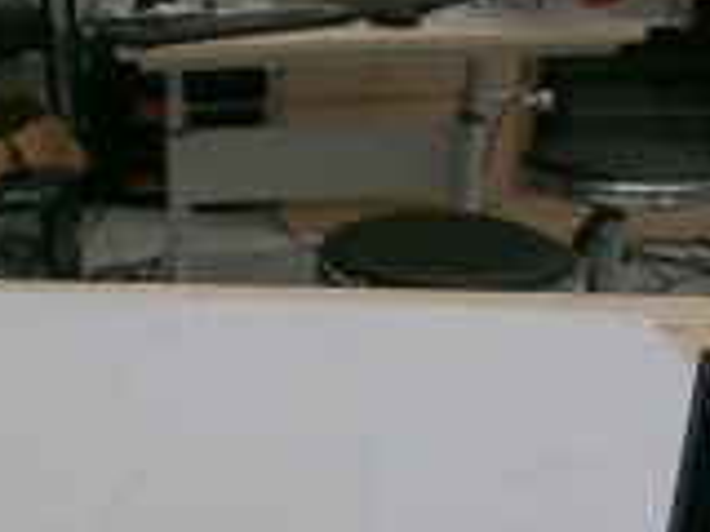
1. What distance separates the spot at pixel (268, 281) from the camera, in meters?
2.361 m
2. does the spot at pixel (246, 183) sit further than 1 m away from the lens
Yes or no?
yes
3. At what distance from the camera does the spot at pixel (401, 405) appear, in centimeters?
35.5 cm
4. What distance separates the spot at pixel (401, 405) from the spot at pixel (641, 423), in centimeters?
8.0 cm
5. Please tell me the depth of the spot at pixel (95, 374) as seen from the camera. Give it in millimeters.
364 mm
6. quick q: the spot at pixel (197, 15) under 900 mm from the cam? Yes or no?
no
